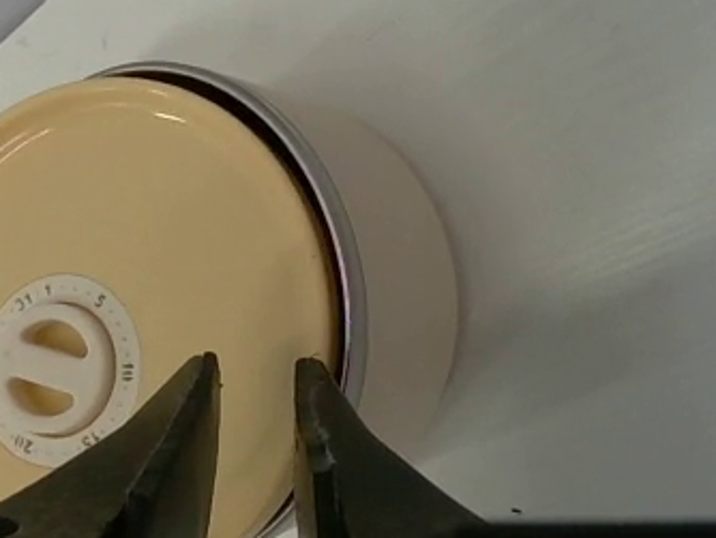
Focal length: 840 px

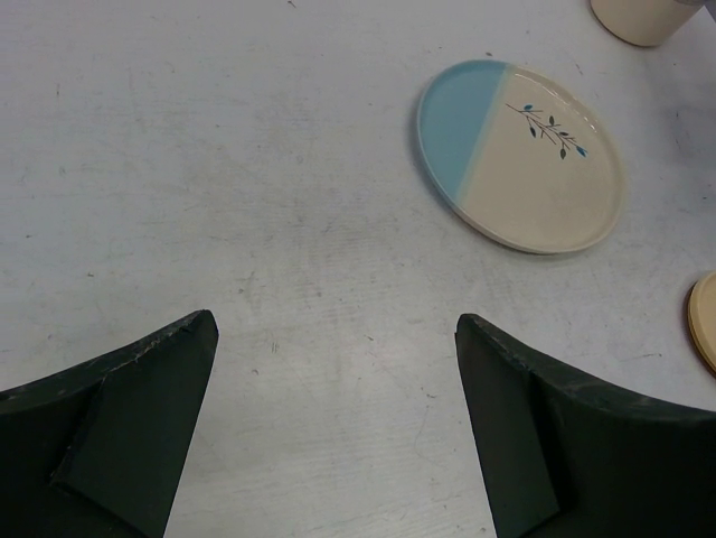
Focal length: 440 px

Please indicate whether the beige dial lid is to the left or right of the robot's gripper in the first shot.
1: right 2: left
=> 2
